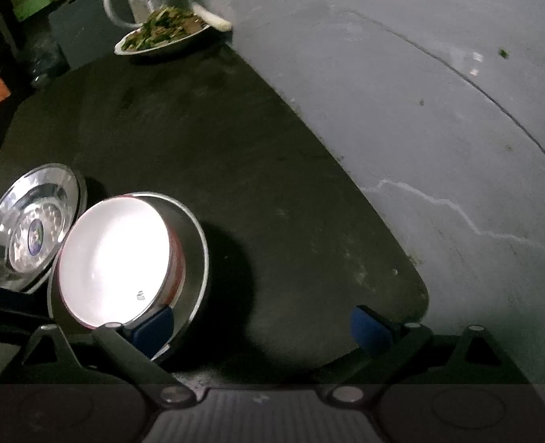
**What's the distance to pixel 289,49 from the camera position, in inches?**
10.3 inches

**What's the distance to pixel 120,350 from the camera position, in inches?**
2.7 inches

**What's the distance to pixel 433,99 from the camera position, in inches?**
5.3 inches

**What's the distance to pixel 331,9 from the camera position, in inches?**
6.9 inches

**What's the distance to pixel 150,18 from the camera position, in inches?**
15.6 inches

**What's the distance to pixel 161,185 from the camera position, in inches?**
10.5 inches

